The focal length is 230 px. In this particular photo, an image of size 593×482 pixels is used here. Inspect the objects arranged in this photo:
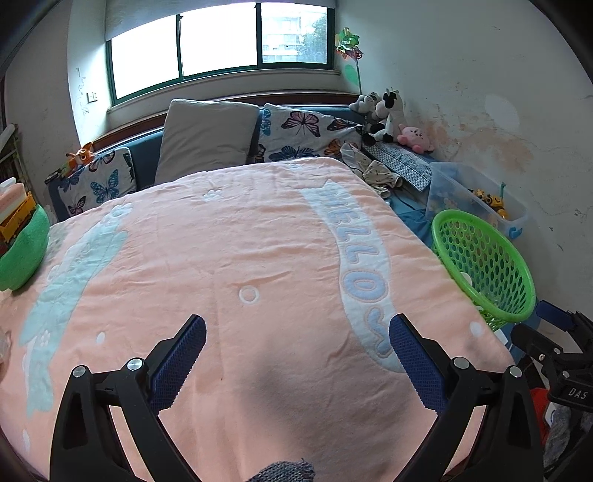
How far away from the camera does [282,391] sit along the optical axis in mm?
186

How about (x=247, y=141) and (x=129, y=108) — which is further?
(x=129, y=108)

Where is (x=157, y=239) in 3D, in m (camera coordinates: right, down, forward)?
(-0.244, -0.022, 0.350)

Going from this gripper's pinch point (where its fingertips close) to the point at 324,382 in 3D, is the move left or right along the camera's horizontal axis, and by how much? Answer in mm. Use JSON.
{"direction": "right", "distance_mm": 28}

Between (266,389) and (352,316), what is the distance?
12.4 cm

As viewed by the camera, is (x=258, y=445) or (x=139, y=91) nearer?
(x=258, y=445)

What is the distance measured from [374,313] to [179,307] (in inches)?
9.27

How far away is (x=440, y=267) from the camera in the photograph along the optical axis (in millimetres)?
291

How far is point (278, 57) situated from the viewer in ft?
4.834

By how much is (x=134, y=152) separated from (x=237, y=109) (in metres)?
0.638

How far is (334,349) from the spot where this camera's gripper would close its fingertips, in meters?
0.117

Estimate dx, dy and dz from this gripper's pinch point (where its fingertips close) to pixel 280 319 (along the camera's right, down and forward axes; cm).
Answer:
(-1.7, 4.0, 11.5)

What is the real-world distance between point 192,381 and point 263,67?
7.146 feet

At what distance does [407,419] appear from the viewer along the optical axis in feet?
0.509

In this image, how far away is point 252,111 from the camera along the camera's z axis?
3.379ft

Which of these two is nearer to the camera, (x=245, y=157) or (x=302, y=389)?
(x=302, y=389)

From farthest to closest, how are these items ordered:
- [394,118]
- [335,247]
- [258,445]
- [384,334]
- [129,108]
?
[129,108] > [394,118] > [335,247] > [384,334] > [258,445]

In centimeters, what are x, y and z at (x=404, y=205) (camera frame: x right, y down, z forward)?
(51.2, -21.8, 97.1)

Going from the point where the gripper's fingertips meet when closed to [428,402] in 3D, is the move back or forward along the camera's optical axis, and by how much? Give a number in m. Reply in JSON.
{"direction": "back", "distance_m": 0.067}

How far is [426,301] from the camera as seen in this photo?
0.255m

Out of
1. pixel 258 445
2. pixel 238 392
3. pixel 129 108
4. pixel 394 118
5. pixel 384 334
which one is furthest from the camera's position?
pixel 129 108

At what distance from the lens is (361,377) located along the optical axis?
0.195m

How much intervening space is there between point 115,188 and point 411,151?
1.633m

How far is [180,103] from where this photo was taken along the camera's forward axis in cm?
91.1

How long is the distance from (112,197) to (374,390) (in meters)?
1.389

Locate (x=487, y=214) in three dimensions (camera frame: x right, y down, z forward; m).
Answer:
(0.661, -0.131, 0.573)

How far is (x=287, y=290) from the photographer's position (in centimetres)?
27.5
